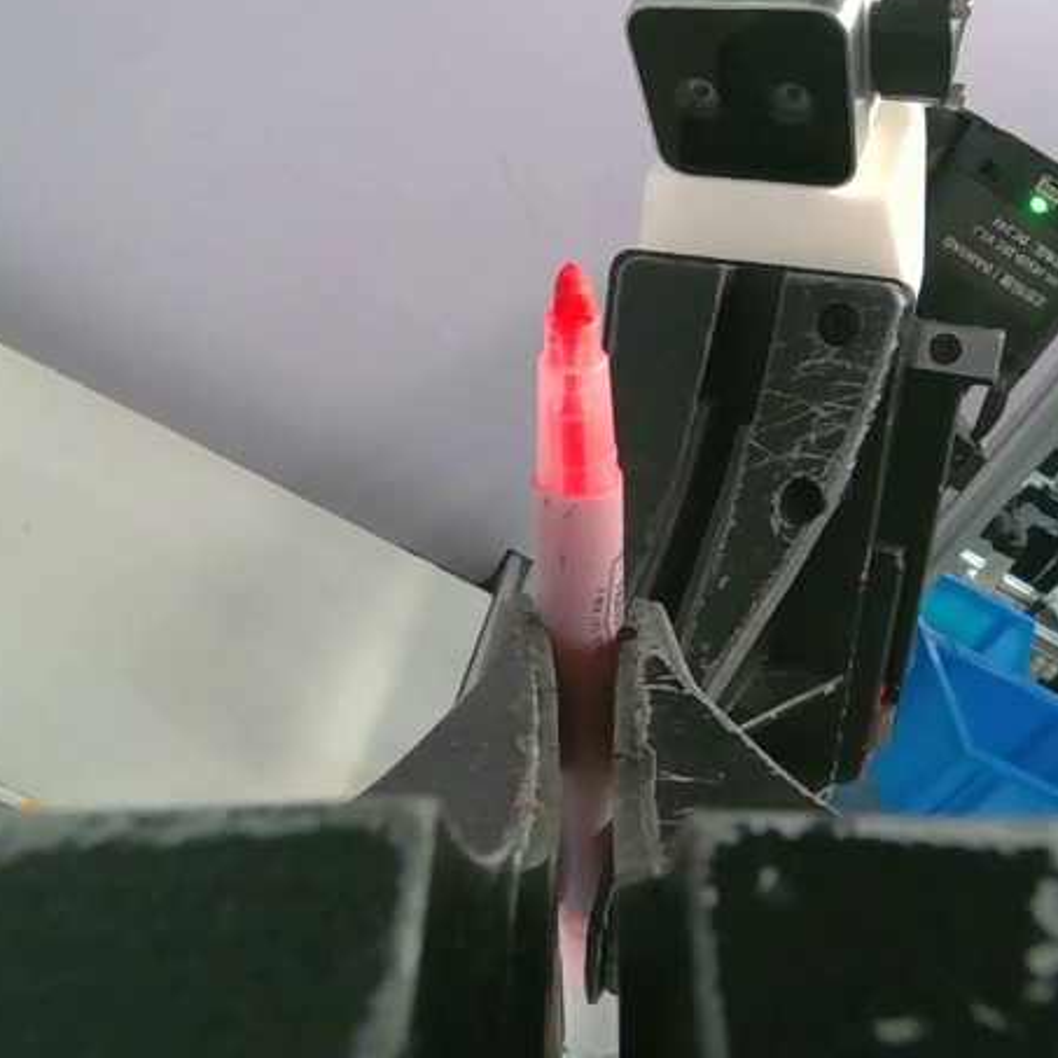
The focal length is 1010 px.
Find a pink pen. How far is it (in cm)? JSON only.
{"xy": [582, 533], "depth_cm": 11.7}
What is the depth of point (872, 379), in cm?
17.6
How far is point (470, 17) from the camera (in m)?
0.694
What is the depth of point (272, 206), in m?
0.769
